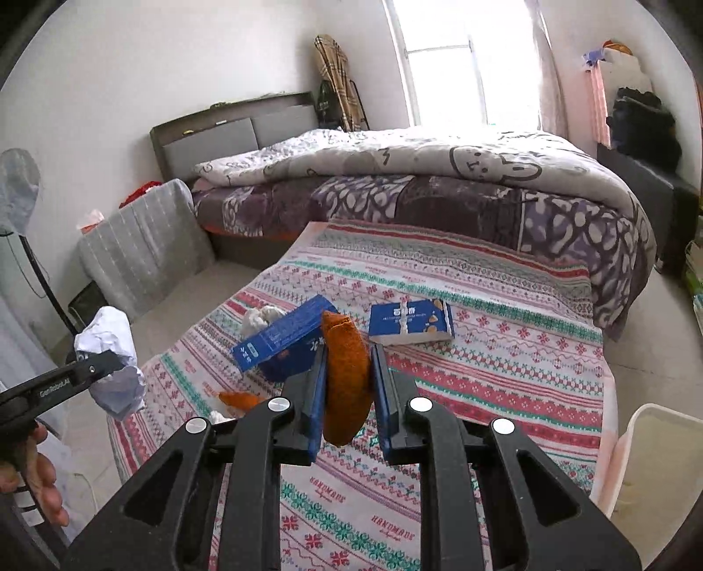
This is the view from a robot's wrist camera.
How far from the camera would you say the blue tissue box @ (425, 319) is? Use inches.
The blue tissue box @ (425, 319) sits about 12.7in away.
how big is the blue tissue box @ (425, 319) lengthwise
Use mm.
Probably 107mm.
